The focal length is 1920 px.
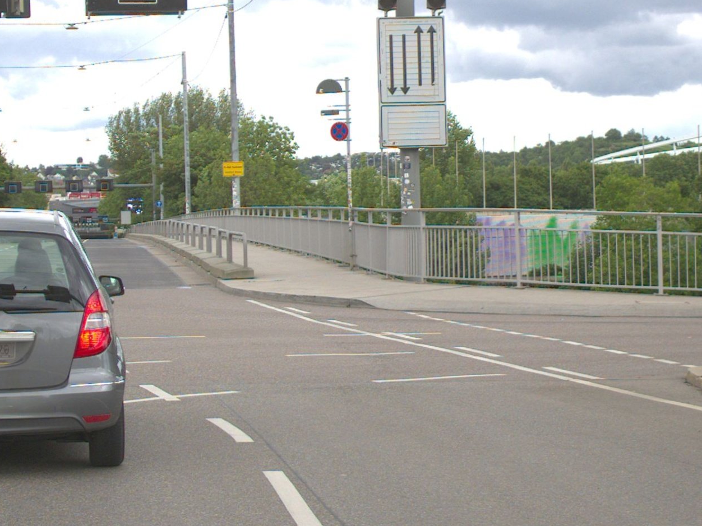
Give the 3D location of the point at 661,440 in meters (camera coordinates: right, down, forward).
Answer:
(2.10, 1.19, 13.08)

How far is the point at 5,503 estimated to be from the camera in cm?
1021

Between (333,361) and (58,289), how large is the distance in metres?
8.96

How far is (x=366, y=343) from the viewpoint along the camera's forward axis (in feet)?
74.7

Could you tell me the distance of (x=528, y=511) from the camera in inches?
397

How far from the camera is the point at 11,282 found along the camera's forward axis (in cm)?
1058

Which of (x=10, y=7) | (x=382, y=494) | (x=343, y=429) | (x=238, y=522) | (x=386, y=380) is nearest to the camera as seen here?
(x=238, y=522)

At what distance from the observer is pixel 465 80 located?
37913 millimetres

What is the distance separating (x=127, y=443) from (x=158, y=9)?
2450cm

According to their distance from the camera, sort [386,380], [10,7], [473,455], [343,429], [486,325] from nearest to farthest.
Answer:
[473,455]
[343,429]
[386,380]
[486,325]
[10,7]

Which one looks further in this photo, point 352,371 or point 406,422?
point 352,371

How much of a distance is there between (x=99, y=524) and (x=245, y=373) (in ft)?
26.7

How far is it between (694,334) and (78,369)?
1469 centimetres

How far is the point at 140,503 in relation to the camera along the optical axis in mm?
10263

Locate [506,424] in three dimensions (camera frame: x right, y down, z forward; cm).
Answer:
(113, 117, 1409)

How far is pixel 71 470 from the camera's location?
11.4 metres

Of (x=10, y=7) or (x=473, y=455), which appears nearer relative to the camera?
(x=473, y=455)

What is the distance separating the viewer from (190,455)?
39.7 ft

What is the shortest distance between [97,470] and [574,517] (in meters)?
3.11

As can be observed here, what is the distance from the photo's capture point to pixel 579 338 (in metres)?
23.3

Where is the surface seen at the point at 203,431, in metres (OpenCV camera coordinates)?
(-1.05, 1.19, 13.63)

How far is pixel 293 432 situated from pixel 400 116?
73.2 ft

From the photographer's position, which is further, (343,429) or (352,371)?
(352,371)
